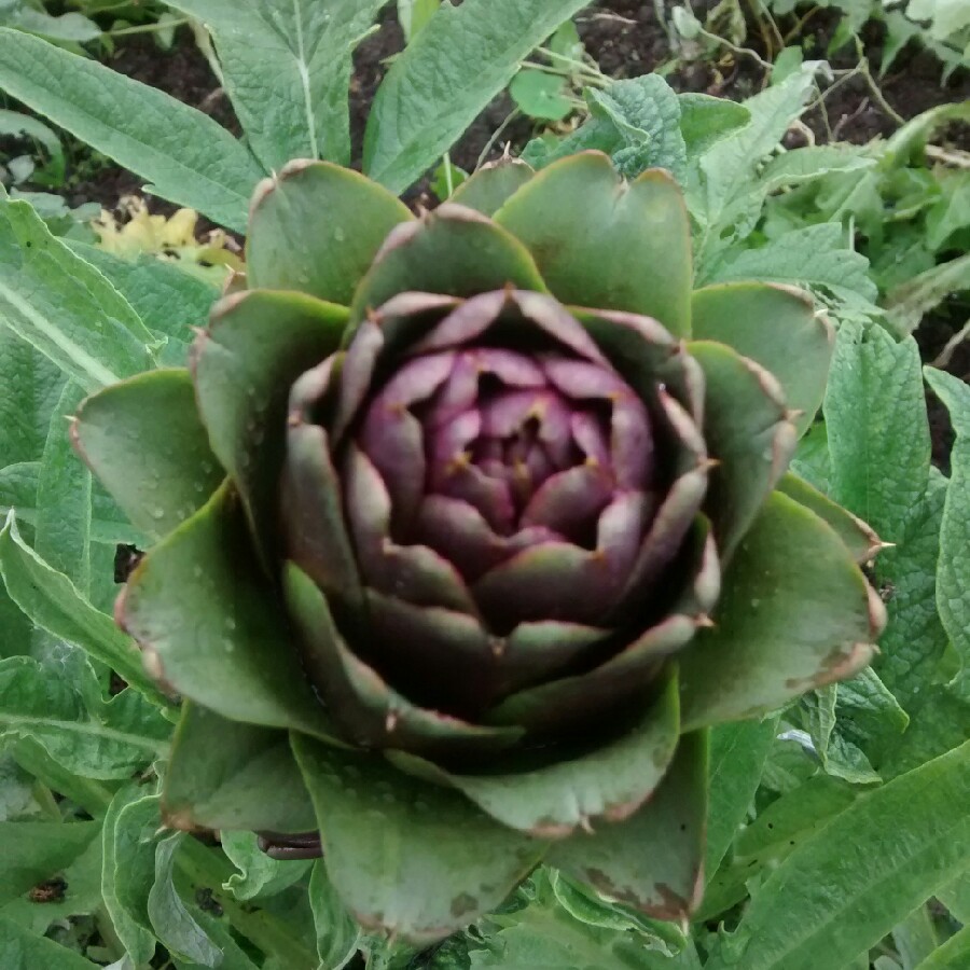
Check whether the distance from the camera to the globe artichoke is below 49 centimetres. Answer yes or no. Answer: yes
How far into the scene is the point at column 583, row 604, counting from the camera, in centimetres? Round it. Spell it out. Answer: twenty-eight centimetres
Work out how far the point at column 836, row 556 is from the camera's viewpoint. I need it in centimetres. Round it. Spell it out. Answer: twenty-nine centimetres
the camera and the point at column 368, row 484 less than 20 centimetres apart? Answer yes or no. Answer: no
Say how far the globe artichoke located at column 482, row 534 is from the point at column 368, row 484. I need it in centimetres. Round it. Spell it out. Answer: two centimetres
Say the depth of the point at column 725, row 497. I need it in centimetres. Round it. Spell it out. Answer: twenty-nine centimetres
